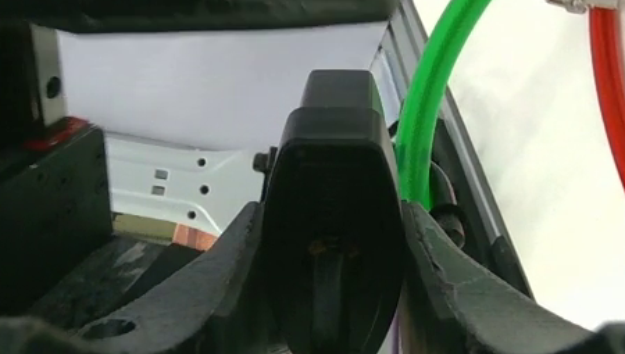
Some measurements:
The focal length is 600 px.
1. Tell which is farther away: pixel (x=59, y=250) or pixel (x=249, y=6).
pixel (x=59, y=250)
2. nearer the camera? pixel (x=396, y=221) or pixel (x=592, y=315)
pixel (x=396, y=221)
3. What's the depth to pixel (x=253, y=353)? (in centimetres)
11.2 centimeters
